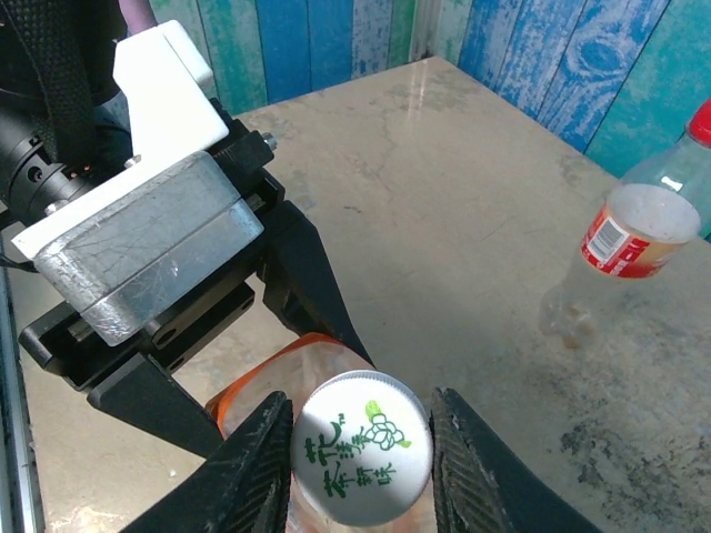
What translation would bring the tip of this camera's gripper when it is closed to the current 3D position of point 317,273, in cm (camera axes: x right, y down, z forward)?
(-1.6, -2.9, 7.0)

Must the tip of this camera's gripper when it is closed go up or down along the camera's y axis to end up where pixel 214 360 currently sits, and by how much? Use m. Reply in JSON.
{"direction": "down", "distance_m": 0.057}

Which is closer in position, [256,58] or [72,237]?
[72,237]

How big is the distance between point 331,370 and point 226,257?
7.6cm

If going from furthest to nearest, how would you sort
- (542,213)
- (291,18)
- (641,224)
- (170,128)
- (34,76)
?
1. (291,18)
2. (542,213)
3. (641,224)
4. (34,76)
5. (170,128)

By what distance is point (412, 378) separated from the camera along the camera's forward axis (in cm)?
39.8

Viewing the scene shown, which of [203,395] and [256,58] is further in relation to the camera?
[256,58]

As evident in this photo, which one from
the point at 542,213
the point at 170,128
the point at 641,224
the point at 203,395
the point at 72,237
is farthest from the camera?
the point at 542,213

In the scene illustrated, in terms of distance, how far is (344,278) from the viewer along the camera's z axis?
1.526 feet

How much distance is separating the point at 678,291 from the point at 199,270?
53.2 cm

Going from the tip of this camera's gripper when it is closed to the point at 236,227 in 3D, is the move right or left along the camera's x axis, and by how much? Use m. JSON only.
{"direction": "left", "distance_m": 0.028}

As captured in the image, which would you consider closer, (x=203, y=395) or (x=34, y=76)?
(x=34, y=76)

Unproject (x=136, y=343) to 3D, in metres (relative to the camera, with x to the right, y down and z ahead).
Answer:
(-0.074, 0.027, 0.145)

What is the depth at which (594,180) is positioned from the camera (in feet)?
1.88

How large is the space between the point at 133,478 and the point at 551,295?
422 millimetres

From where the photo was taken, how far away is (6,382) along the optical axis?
391mm

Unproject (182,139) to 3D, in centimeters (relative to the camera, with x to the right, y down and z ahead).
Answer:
(-4.0, -2.9, 10.1)

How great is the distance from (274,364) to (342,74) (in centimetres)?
73.0

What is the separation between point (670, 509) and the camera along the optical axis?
1.098 feet

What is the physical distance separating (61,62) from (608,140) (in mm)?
642

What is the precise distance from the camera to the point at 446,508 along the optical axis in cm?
8.1

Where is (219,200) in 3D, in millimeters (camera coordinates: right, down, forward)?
(-30, -14, 94)

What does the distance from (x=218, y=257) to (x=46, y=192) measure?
0.349 feet

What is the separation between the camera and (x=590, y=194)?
555 millimetres

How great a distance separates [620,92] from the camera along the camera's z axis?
1.803 ft

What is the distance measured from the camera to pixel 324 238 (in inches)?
19.71

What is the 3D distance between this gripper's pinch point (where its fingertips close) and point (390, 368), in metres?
0.32
